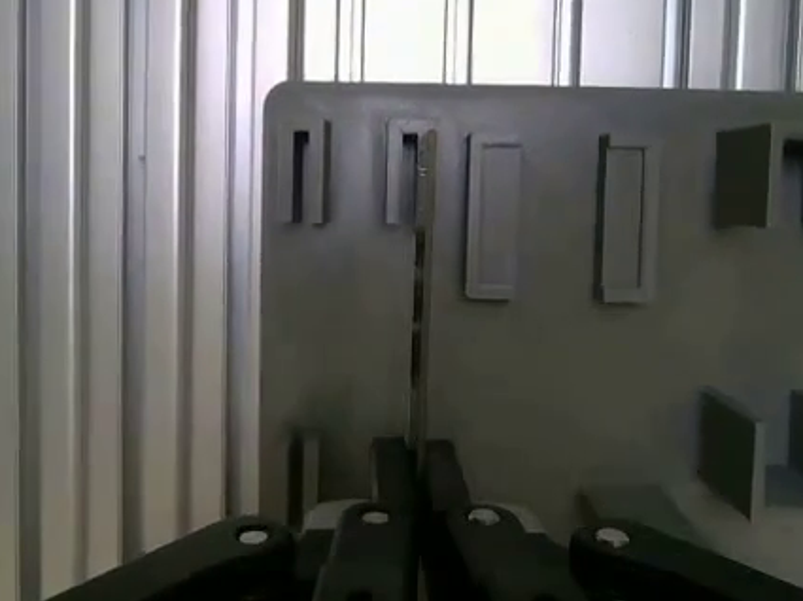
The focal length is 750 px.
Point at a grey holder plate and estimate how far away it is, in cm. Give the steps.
Position in the image: (597, 293)
Edges: (563, 534), (576, 90)
Size in the image = √((576 − 563)² + (534 − 90)²) = 444 px
Physical size ≈ 16.2 cm
Depth = focal length × physical size ÷ size in the image = 750 × 16.2 ÷ 444 = 27.4 cm
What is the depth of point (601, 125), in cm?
26.6
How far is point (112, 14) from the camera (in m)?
0.276
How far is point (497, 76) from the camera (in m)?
0.273
